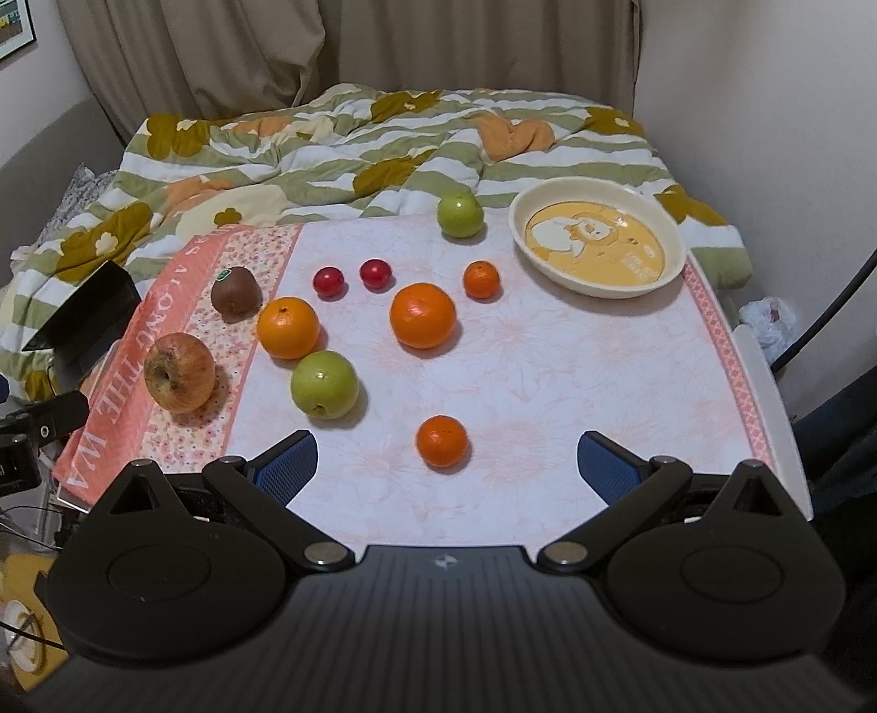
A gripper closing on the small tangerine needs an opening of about 3.7 cm.
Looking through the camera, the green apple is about 29.6 cm away.
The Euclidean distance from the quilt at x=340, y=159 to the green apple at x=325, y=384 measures 79.9 cm.
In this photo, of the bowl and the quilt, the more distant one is the quilt.
